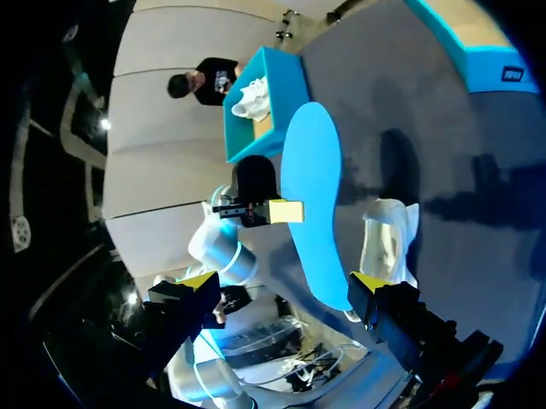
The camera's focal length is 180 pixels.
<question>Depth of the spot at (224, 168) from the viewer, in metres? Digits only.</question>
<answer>1.706</answer>
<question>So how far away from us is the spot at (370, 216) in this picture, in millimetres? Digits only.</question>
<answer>252</answer>
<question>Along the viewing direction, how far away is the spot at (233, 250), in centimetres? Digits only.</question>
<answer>40.1</answer>
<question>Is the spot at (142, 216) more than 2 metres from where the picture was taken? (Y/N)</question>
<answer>N.</answer>
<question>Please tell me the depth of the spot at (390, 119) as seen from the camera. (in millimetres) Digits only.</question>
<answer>287</answer>
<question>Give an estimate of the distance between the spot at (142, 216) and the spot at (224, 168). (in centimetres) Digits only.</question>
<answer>94.5</answer>
